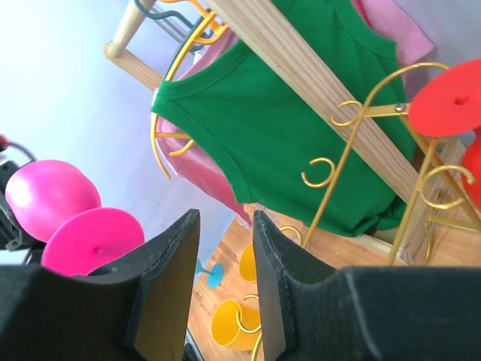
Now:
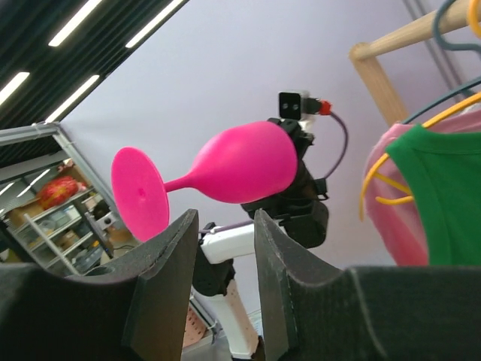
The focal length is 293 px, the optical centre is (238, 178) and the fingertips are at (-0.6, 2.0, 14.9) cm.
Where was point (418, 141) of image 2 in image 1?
[169, 92]
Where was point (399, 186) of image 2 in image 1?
[180, 135]
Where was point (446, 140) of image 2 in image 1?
[186, 84]
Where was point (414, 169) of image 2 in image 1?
[179, 116]
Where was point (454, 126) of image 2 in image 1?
[187, 72]
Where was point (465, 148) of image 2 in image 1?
[201, 85]
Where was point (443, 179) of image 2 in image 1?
[202, 114]
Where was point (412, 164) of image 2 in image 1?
[175, 112]
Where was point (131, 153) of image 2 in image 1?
out of view
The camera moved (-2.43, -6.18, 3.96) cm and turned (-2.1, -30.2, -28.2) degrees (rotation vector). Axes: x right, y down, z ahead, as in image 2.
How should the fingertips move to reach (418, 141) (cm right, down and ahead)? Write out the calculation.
Same point in image 1: (169, 92)
Lens distortion: small
Without the rotation = (169, 92) rotated by (2.1, 30.2, 28.2) degrees = (378, 91)
Parallax in y = 91 − 141 = -50 px
Pixels from centre = 91 − 178 = -87 px
Depth = (focal length × move down − pixels from centre × move ahead) ÷ parallax = (293 × (-6.18) − (-87) × 3.96) ÷ (-50) = (-1810.74 − (-344.52)) ÷ (-50) = -1466.22 ÷ (-50) = 29.3 cm
Right of the camera ≈ 18.3 cm
Down from the camera ≈ -3.8 cm
From the fingertips = (right, down, depth) − fingertips = (18.3, -3.8, 29.3) − (-0.6, 2.0, 14.9) = (18.9, -5.8, 14.4) cm
Would the fingertips close on that exact spot? no
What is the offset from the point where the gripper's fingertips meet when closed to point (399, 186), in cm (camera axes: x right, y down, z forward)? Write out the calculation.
Same point in image 1: (180, 135)
Lens distortion: small
Without the rotation = (180, 135) rotated by (2.1, 30.2, 28.2) degrees = (365, 137)
Parallax in y = 137 − 186 = -49 px
Pixels from centre = 137 − 178 = -41 px
Depth = (focal length × move down − pixels from centre × move ahead) ÷ parallax = (293 × (-6.18) − (-41) × 3.96) ÷ (-49) = (-1810.74 − (-162.36)) ÷ (-49) = -1648.38 ÷ (-49) = 33.6 cm
Right of the camera ≈ 18.6 cm
Down from the camera ≈ 0.9 cm
From the fingertips = (right, down, depth) − fingertips = (18.6, 0.9, 33.6) − (-0.6, 2.0, 14.9) = (19.2, -1.1, 18.7) cm
Would the fingertips close on that exact spot? no
